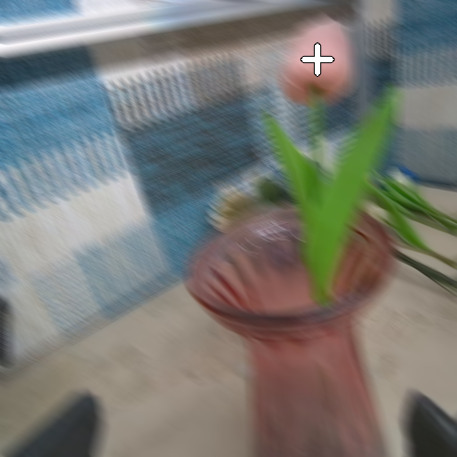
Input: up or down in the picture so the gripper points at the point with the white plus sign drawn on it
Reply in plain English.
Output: It's up.
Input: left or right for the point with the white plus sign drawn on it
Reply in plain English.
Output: Right.
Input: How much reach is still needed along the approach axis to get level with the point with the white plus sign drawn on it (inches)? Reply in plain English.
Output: 4.4 in in the pointing direction.
